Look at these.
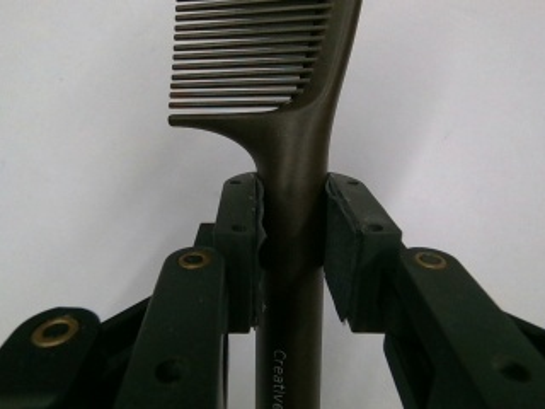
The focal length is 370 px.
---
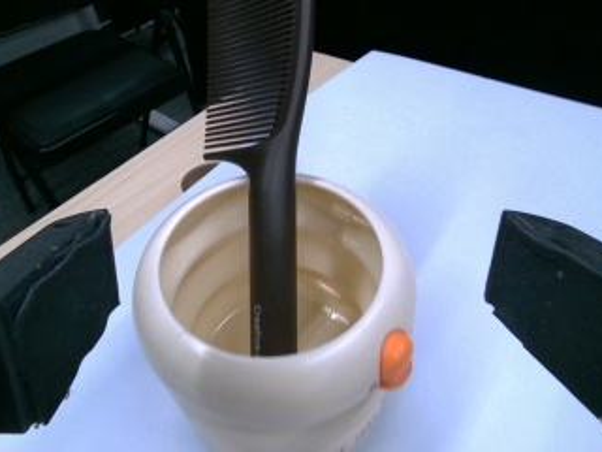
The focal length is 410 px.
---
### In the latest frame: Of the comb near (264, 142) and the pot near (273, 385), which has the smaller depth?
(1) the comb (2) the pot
(2)

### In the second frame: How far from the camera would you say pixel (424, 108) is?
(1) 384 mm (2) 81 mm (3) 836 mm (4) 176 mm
(1)

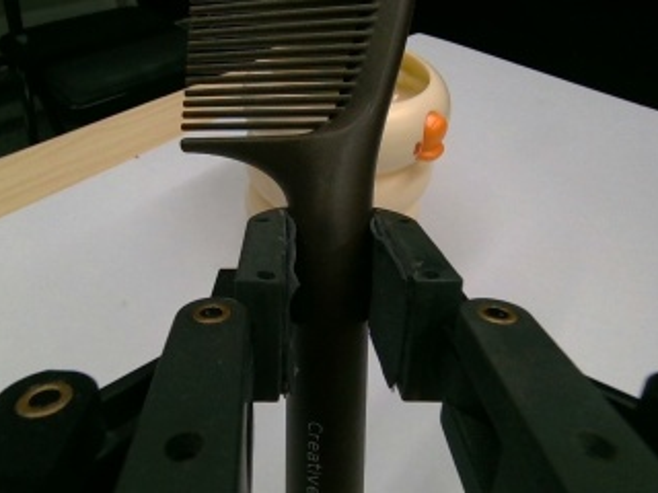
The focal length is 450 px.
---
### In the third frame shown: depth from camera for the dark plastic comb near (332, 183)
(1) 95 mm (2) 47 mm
(1)

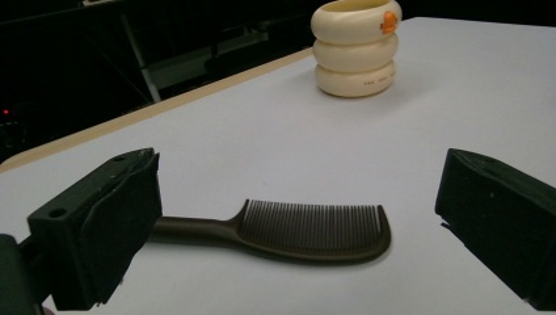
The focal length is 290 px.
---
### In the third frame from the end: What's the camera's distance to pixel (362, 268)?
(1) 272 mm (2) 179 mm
(2)

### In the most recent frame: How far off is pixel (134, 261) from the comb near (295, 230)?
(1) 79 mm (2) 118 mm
(2)

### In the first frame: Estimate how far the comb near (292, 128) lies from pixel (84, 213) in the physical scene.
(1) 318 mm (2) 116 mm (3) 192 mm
(2)

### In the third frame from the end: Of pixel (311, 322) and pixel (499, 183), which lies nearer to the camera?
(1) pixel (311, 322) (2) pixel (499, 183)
(1)

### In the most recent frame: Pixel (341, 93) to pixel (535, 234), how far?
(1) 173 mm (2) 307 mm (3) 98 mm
(2)

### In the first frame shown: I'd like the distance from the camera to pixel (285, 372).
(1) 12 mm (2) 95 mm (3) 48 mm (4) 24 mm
(2)

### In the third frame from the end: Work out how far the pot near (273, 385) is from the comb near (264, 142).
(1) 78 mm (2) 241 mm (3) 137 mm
(1)

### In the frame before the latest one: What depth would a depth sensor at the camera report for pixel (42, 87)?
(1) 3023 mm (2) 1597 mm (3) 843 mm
(3)

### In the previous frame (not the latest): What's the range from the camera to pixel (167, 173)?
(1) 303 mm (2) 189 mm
(1)

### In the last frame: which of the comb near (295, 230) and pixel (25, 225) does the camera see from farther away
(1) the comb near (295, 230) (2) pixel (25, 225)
(2)

